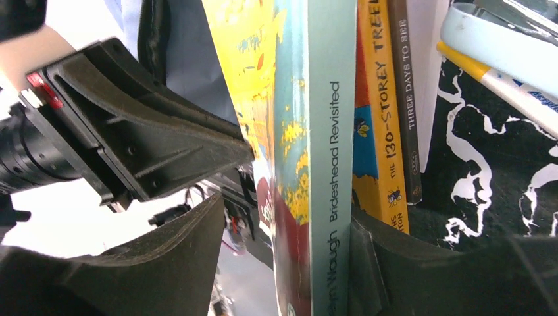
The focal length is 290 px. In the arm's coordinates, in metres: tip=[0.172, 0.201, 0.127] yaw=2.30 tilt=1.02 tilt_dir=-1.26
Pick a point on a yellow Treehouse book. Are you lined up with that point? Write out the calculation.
Yellow Treehouse book: pixel (378, 178)
Where the gripper would land if it went straight down: (406, 142)
Offset right in the image ~ 0.030 m, after correcting for the viewing angle (in raw pixels, the point is left of the landing spot)
Offset up in the image ~ 0.013 m, after correcting for the viewing angle (in raw pixels, the point is below the landing spot)
Image right, in the arm's axes = (cos(yaw), sin(yaw)) = (cos(2.30), sin(2.30)) = (-0.666, 0.746)
Image up, in the arm's axes = (-sin(yaw), cos(yaw)) = (-0.746, -0.666)
Move = offset right * image right + offset up * image up = 0.030 * (-0.666, 0.746) + 0.013 * (-0.746, -0.666) = (-0.030, 0.014) m
New position = tip + move = (0.172, 0.201) + (-0.030, 0.014) = (0.142, 0.215) m
Length of the move = sqrt((-0.030)**2 + 0.014**2) = 0.033 m
Lined up (within 0.02 m)? 0.033 >= 0.02, so no
